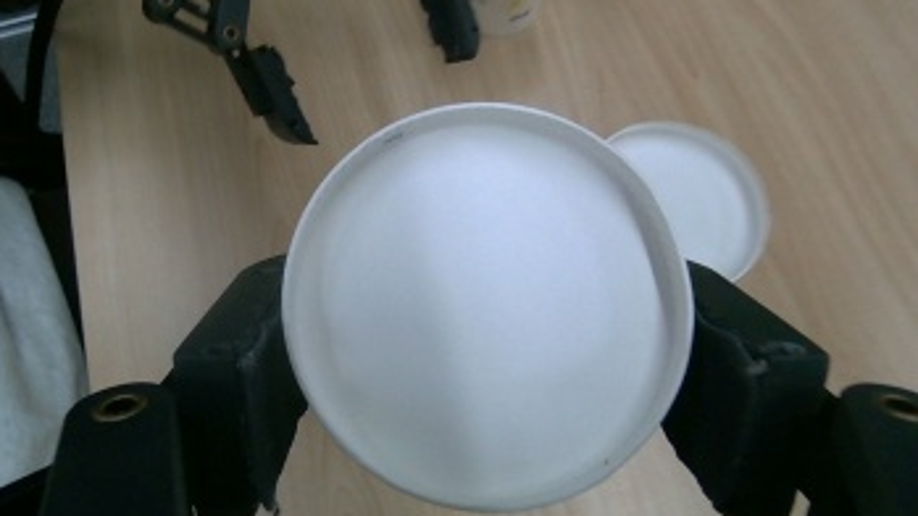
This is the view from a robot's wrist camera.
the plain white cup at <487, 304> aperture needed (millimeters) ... 53
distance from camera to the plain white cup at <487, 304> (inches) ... 3.0
